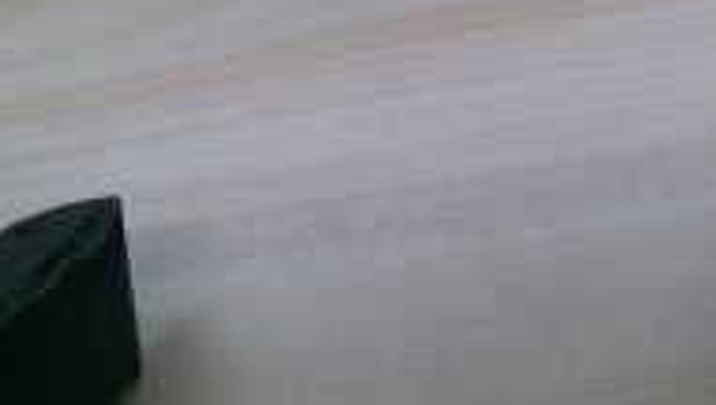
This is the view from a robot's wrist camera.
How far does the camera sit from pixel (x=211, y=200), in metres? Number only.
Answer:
0.115
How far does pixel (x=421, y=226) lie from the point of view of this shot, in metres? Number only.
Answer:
0.111
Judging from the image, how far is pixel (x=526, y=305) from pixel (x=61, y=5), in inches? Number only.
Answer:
3.4
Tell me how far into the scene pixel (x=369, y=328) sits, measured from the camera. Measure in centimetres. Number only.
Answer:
10.5
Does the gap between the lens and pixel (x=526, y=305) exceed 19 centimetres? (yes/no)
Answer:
No.
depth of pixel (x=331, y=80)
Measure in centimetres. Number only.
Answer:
12.2
